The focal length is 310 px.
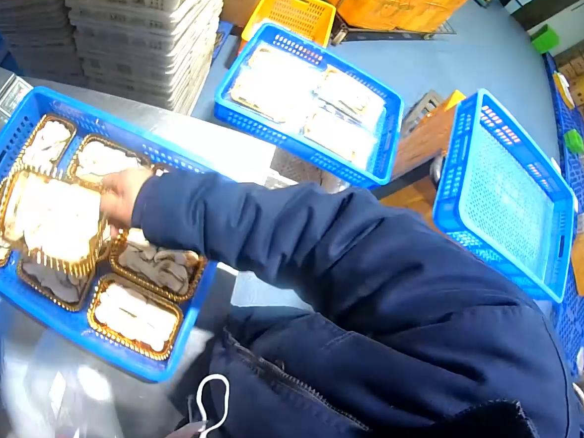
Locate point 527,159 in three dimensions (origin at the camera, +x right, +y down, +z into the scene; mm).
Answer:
(762, -206, 763)

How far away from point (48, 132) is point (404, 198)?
109.0 cm

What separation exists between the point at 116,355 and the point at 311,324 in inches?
17.09

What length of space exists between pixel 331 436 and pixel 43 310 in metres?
0.602

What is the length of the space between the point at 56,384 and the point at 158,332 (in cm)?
24.1

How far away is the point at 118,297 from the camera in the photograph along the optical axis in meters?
0.520

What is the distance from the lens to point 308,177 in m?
1.132

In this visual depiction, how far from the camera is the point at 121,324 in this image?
513 millimetres

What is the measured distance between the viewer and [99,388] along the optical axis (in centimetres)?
45.5

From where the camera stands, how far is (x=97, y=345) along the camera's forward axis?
1.468 feet

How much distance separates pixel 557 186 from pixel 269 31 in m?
1.130

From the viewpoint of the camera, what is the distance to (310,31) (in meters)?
1.718

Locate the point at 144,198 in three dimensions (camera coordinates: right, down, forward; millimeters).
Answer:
(-169, -25, 321)

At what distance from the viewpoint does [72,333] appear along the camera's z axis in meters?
0.446

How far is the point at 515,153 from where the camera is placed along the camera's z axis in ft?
2.501

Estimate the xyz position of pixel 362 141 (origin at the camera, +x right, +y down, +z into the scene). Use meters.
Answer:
(0.236, -0.261, 0.983)

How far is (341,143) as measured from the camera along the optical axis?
953mm
